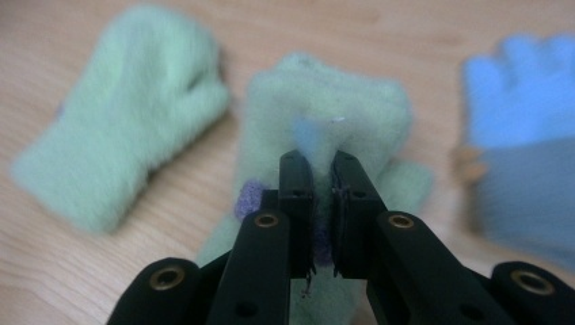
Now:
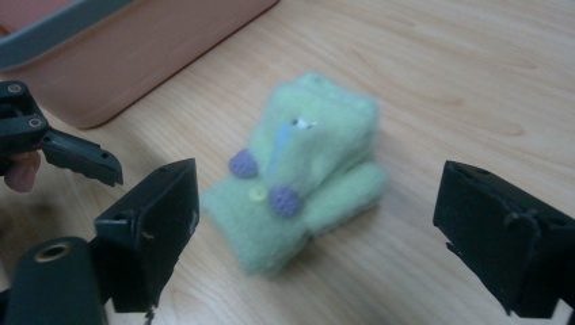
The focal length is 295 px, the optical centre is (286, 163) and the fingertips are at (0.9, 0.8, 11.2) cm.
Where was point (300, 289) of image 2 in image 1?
[150, 234]
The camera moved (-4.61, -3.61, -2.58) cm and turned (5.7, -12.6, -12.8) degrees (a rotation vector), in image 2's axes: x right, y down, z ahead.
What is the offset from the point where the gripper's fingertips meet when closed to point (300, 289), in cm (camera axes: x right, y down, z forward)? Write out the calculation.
Same point in image 1: (150, 234)
Lens distortion: small
Corrected for the turn = (150, 234) rotated by (-5.7, 12.6, 12.8) degrees = (205, 235)
Disparity in x = 205 − 300 = -95 px
Pixels from centre = 205 − 286 = -81 px
Depth = (focal length × move right − pixels from centre × move ahead) ÷ disparity = (295 × (-4.61) − (-81) × (-2.58)) ÷ (-95) = (-1359.95 − 208.98) ÷ (-95) = -1568.93 ÷ (-95) = 16.5 cm
Right of the camera = (x − centre x) × depth ÷ focal length = (300 − 286) × 16.5 ÷ 295 = 0.8 cm
Down from the camera = (y − centre y) × depth ÷ focal length = (289 − 163) × 16.5 ÷ 295 = 7.0 cm
From the fingertips = (right, down, depth) − fingertips = (0.8, 7.0, 16.5) − (0.9, 0.8, 11.2) = (-0.1, 6.2, 5.3) cm
Between the fingers? no
